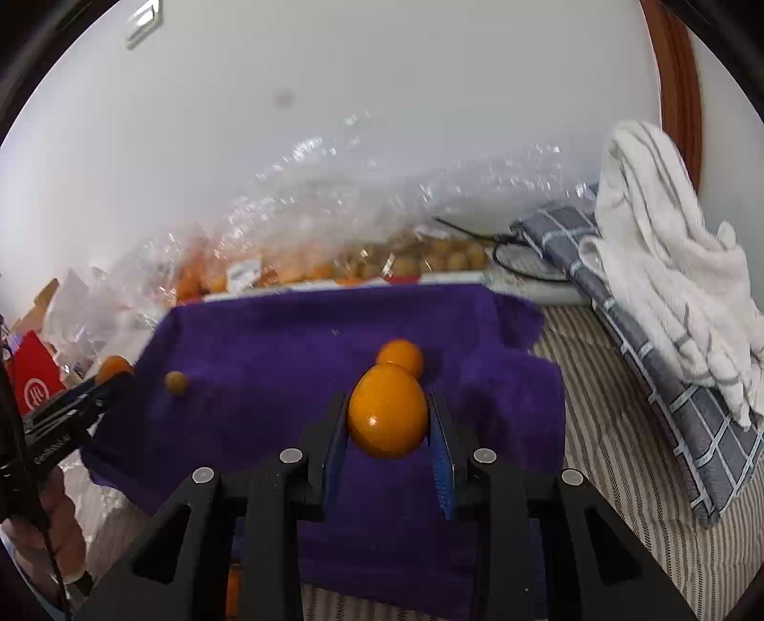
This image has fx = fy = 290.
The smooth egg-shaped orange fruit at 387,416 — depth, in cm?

It's about 9.9 cm away.

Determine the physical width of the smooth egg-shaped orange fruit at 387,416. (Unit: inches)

Close to 1.2 in.

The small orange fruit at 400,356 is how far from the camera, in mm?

The depth is 185 mm.

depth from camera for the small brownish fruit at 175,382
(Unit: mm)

Roughly 207 mm.

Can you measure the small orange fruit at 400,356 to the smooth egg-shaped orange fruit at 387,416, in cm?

My estimate is 8.8 cm.

